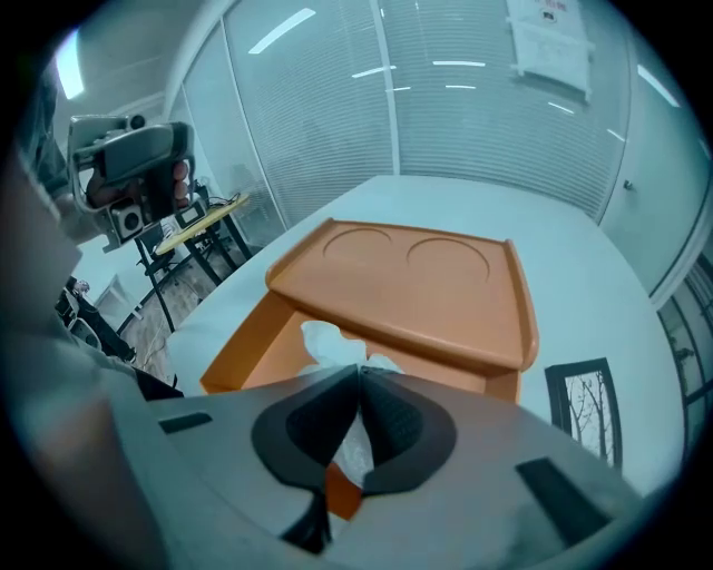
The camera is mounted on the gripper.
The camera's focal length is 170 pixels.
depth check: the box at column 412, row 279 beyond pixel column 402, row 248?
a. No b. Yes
a. No
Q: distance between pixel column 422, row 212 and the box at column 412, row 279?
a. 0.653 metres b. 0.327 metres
b. 0.327 metres
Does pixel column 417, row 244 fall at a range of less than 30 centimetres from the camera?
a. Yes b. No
a. Yes
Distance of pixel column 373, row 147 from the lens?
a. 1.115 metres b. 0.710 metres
b. 0.710 metres
